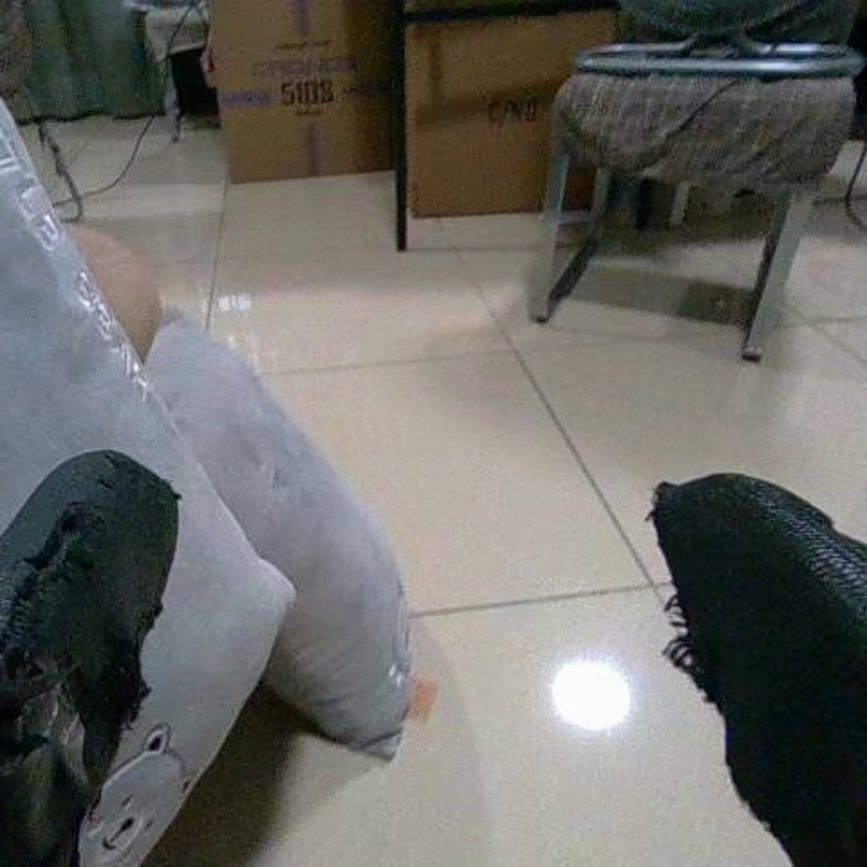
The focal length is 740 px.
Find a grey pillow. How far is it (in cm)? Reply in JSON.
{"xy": [338, 667], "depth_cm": 59.9}
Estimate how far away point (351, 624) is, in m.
0.61
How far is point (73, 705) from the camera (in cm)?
6.7
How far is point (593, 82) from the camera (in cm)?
110.6
